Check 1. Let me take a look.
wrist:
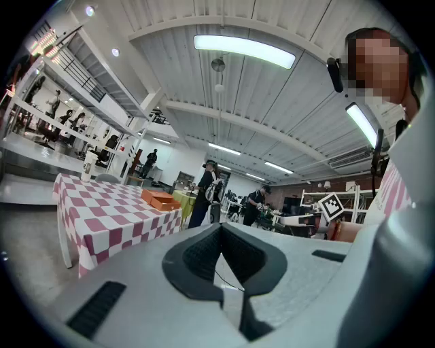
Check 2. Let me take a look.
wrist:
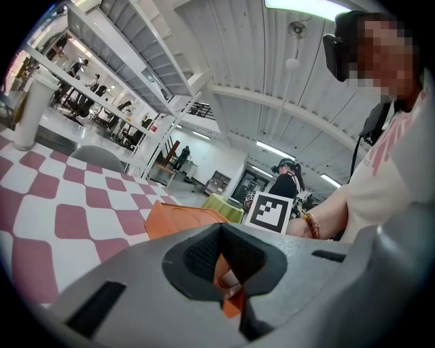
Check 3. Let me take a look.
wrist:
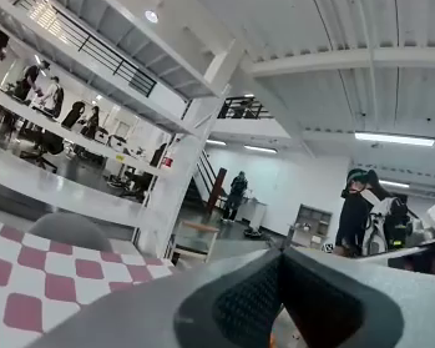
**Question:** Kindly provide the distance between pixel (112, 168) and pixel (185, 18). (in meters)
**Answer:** Roughly 4.70 meters

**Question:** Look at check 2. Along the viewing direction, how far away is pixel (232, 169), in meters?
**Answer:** Roughly 4.43 meters

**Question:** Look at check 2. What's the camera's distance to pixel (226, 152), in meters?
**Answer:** Roughly 4.62 meters

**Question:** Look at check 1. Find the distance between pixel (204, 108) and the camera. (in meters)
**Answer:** Roughly 2.39 meters

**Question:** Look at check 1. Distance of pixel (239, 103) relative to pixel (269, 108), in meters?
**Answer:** Roughly 0.67 meters

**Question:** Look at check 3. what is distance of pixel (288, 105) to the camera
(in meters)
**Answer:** Roughly 3.23 meters

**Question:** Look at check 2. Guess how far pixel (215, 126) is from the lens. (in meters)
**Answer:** Roughly 4.18 meters

